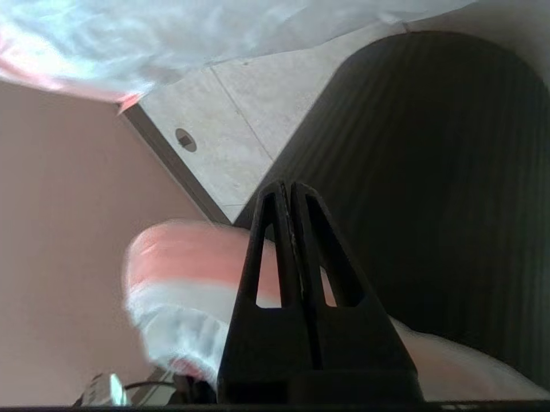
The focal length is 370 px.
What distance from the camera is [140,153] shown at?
818 mm

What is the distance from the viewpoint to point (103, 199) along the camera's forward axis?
76.9cm

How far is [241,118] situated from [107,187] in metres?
0.369

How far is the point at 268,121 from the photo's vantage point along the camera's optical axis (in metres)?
0.554

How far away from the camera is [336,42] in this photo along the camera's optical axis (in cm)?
39.6

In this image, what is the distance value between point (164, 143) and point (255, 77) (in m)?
0.406

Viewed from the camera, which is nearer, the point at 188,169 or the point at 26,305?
the point at 26,305

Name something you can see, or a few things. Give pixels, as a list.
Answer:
- bin [442,188]

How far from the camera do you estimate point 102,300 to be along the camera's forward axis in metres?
0.762

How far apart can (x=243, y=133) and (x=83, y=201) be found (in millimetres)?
385

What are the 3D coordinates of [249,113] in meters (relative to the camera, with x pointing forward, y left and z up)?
(0.571, 0.040, 0.144)

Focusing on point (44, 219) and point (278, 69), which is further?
point (44, 219)

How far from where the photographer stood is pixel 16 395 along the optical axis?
665mm

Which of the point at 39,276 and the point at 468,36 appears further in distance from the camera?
the point at 39,276

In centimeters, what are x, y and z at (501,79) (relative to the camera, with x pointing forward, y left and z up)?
(28.3, -17.1, 9.6)

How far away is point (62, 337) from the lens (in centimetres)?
71.3

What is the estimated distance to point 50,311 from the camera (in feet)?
2.303

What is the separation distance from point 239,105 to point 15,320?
57.8cm
